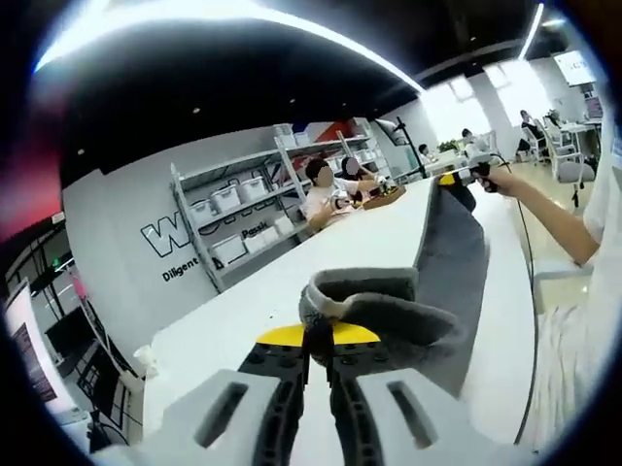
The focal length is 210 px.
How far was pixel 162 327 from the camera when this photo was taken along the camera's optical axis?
1837mm

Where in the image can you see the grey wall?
[118, 251]

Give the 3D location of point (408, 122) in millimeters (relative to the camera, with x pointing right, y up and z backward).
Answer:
(2659, 3110, -4770)

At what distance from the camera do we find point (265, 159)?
2904 mm

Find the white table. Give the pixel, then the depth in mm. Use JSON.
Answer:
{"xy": [293, 282], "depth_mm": 731}

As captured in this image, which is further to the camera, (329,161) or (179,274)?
(329,161)

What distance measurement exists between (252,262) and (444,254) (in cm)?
266.1

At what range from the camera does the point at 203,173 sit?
2064 millimetres

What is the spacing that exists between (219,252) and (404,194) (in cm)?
204.0

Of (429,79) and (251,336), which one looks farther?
(429,79)

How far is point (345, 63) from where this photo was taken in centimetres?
257.0

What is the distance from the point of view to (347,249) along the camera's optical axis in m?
0.852

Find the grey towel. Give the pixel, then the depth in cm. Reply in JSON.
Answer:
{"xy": [452, 282], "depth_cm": 30.9}

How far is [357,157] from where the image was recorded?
3.979m

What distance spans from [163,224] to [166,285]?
2.573 feet

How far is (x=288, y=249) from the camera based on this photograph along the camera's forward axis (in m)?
3.172

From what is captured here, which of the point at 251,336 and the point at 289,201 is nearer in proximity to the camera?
the point at 251,336

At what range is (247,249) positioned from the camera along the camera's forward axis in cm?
246.5

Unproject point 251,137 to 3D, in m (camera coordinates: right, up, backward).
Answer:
(-1.109, 1.663, -3.191)

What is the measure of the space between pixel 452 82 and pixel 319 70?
400.8 cm
